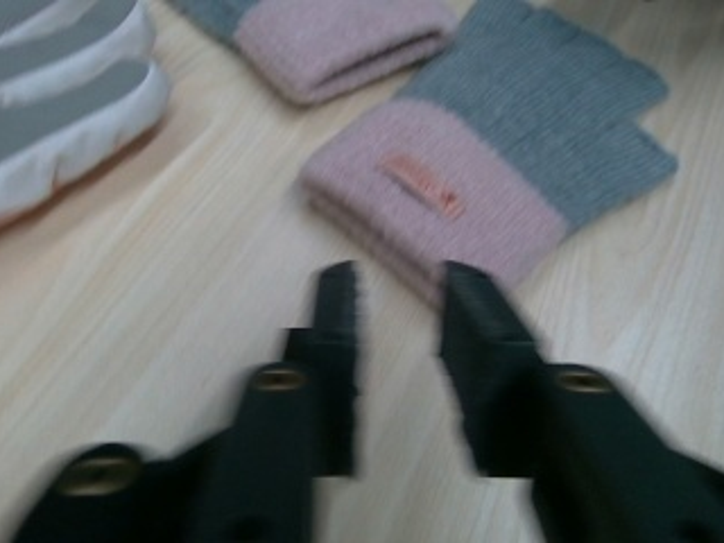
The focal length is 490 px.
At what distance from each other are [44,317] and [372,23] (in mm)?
158

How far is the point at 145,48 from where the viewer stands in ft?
0.611

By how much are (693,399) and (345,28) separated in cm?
17.8

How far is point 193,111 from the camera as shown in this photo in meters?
0.194

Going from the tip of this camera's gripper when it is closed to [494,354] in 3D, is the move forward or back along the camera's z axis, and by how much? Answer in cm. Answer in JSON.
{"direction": "back", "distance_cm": 3.8}

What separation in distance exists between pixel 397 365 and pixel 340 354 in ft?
0.243

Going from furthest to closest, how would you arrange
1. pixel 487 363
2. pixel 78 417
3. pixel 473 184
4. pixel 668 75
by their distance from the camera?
pixel 668 75 → pixel 473 184 → pixel 78 417 → pixel 487 363

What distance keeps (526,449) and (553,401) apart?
14 millimetres

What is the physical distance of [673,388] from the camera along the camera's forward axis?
15.1 cm

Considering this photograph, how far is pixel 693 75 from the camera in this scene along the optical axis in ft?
0.739

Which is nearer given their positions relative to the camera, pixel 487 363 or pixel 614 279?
pixel 487 363

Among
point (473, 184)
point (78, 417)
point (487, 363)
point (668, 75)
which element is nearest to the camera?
point (487, 363)

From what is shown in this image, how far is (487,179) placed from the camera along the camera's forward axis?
165 mm

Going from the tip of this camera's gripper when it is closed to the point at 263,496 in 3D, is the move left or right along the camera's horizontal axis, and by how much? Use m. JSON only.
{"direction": "left", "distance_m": 0.019}

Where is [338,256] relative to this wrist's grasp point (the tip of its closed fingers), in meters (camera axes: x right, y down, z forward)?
(-0.017, -0.012, 0.052)

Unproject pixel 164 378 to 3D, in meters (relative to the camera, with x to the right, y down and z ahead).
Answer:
(-0.058, 0.031, 0.142)

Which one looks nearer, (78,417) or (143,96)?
(78,417)

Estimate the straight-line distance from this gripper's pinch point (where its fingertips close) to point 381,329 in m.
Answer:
0.042

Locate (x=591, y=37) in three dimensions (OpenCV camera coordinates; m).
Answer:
(0.106, -0.108, 0.226)

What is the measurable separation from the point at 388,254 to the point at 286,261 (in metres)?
0.034

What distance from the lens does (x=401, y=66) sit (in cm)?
21.3

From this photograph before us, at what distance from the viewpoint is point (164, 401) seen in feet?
0.457

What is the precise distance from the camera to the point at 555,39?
0.718 feet

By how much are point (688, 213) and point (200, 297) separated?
18.0 cm

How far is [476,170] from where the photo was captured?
16.6cm

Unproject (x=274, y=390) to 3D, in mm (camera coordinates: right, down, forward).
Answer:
(-12, 17, 70)

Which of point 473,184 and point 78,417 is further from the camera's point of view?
point 473,184
